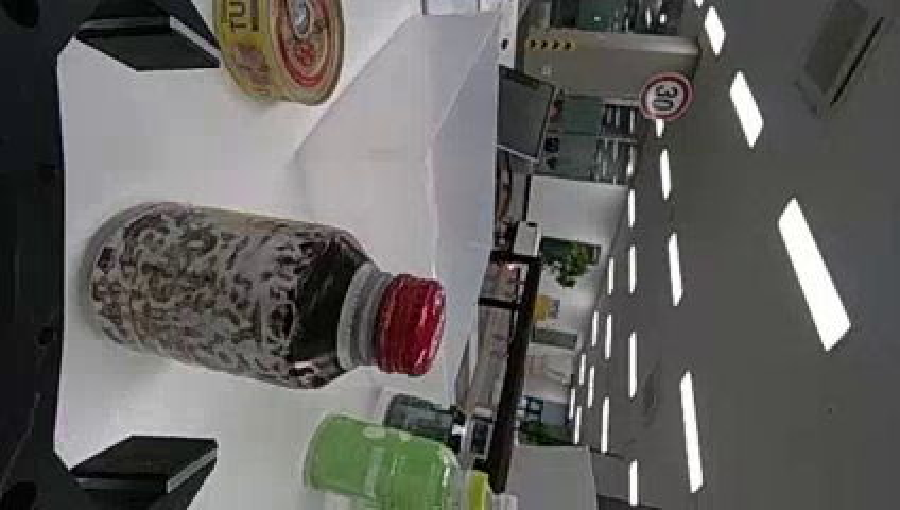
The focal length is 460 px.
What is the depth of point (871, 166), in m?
2.730
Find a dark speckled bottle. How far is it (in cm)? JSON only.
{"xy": [245, 294], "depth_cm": 15.9}
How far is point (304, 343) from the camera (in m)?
0.158
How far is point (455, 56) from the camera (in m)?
0.385
